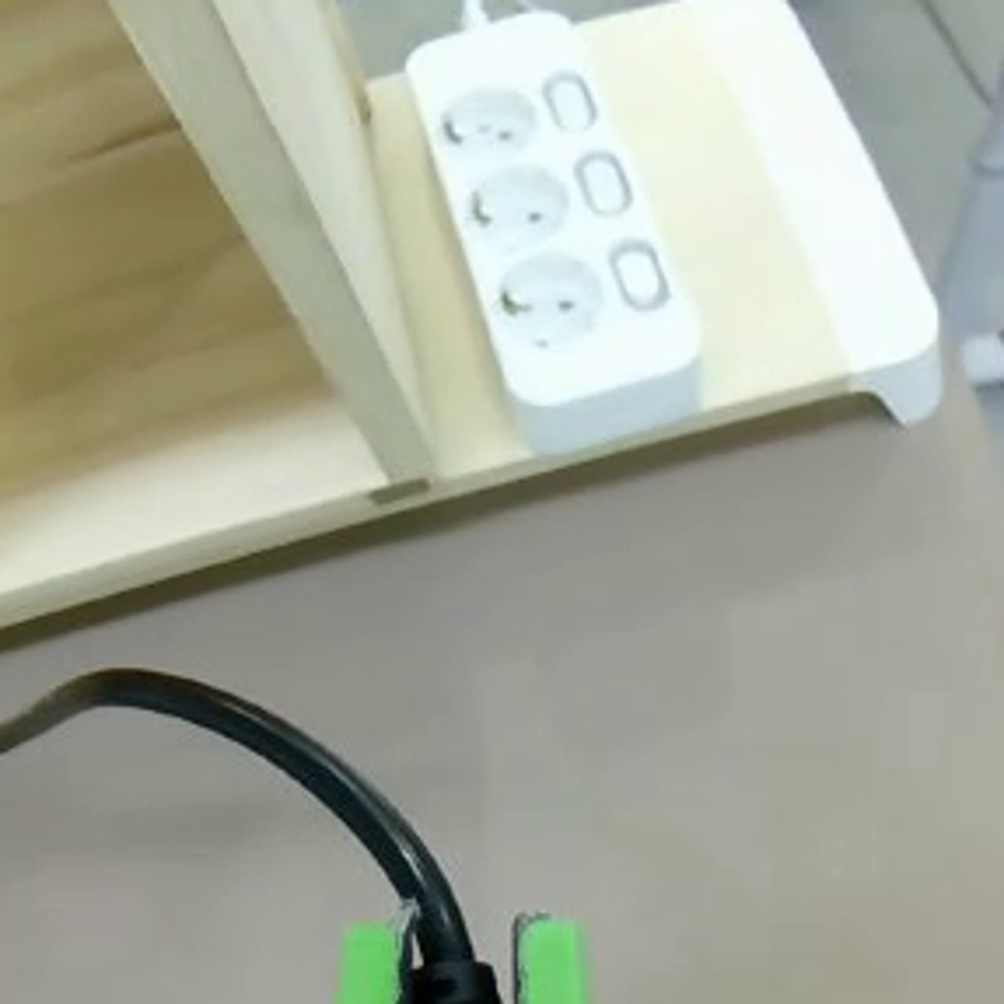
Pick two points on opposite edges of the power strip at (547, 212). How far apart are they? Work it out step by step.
True size ≈ 6.7 cm
Endpoints: (460, 241), (633, 185)
Apparent size = √((633 − 460)² + (241 − 185)²) = 182 px
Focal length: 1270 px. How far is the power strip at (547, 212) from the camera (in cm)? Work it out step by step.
Distance from the camera = focal length × true size ÷ apparent size = 1270 × 6.7 ÷ 182 = 46.8 cm
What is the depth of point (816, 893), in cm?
44.6
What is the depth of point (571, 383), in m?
0.416
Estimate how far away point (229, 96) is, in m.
0.243
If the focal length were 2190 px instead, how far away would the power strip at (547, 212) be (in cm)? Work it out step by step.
Distance from the camera = focal length × true size ÷ apparent size = 2190 × 6.7 ÷ 182 = 80.6 cm
